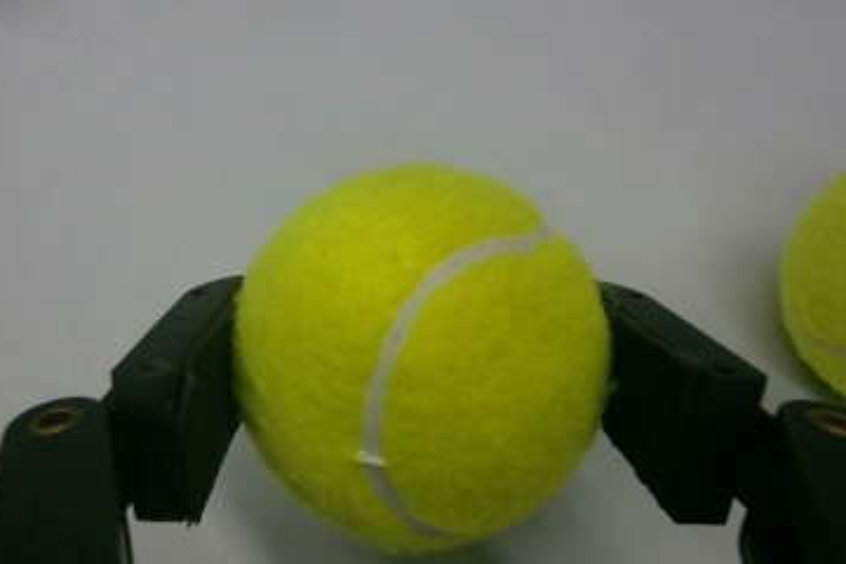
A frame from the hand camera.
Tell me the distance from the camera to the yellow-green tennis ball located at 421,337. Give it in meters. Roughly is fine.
~0.07 m.
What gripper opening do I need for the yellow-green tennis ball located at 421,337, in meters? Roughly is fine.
~0.06 m.
